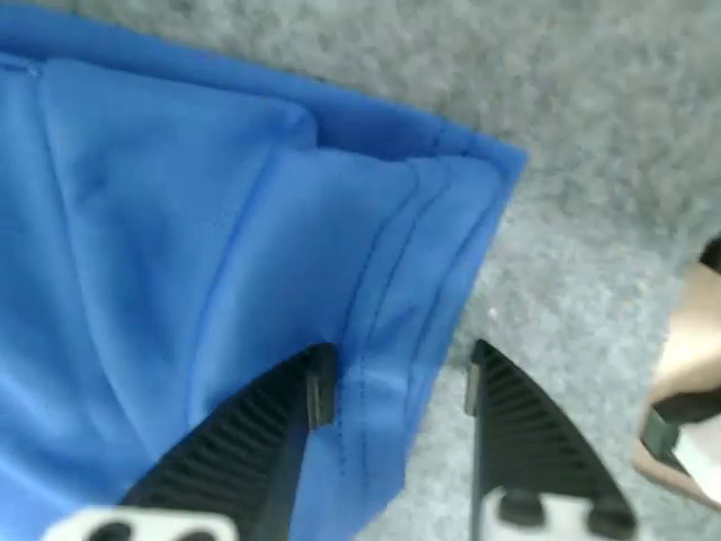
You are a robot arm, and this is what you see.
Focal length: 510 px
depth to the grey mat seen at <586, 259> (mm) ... 114
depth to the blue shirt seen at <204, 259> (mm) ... 106
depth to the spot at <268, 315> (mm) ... 110
